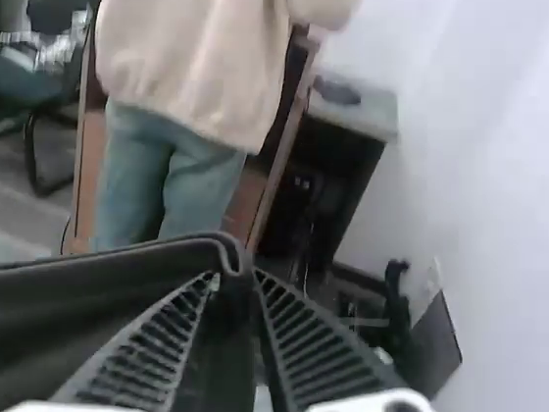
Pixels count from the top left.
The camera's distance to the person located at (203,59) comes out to thirty inches.
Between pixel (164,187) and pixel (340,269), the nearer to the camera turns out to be pixel (164,187).
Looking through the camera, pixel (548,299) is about thirty-two inches away.
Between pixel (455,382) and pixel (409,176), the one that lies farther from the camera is pixel (409,176).
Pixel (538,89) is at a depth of forty inches.
